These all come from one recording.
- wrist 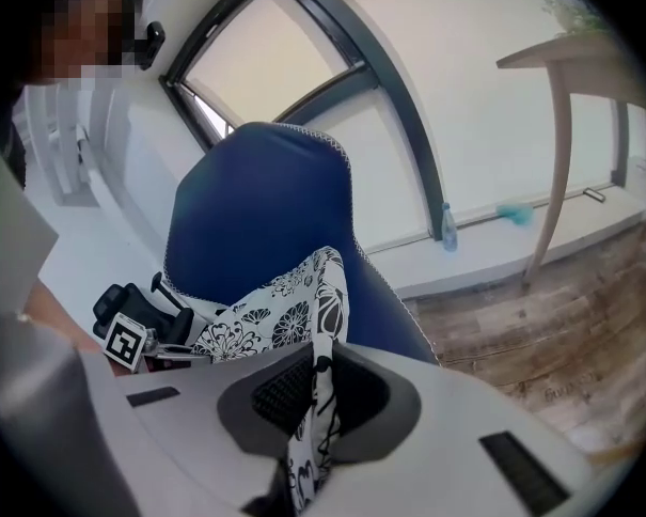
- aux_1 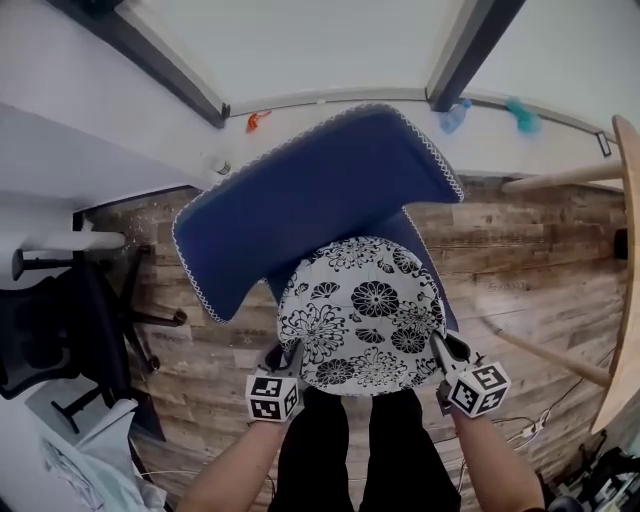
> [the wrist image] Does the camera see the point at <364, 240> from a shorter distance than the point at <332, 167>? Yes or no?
No
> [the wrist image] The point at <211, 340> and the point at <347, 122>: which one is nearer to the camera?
The point at <211, 340>
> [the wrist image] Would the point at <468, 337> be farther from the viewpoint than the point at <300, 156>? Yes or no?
Yes
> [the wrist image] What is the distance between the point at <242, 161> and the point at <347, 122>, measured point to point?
55.4 cm
